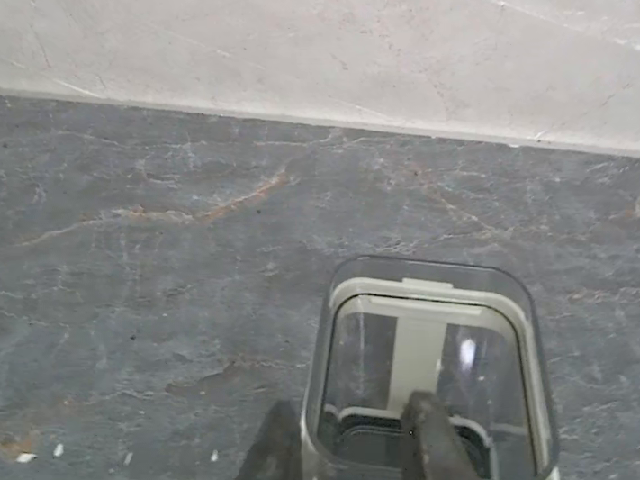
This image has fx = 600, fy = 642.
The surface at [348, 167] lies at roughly 0.457 m from the camera.
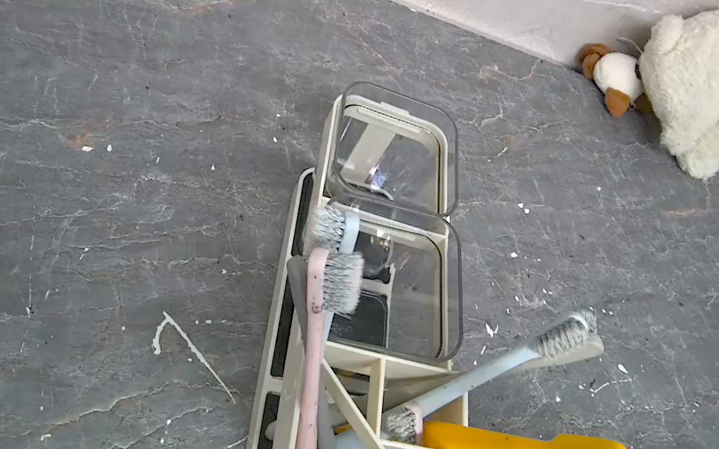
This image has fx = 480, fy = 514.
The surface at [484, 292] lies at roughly 0.398 m from the camera.
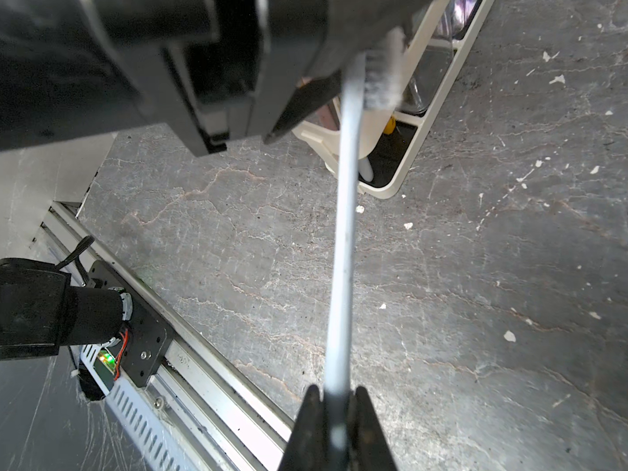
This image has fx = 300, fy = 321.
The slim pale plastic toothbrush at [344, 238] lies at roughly 0.089 m from the camera.
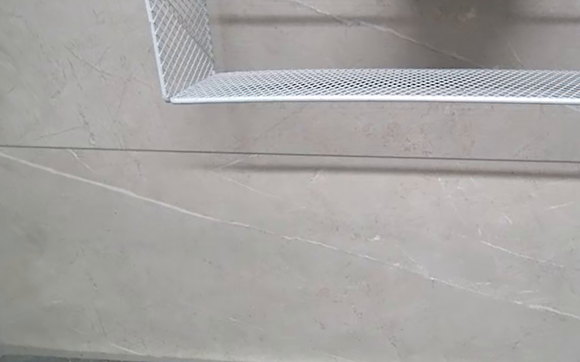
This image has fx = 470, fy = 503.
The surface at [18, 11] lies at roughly 0.534 m from the camera.
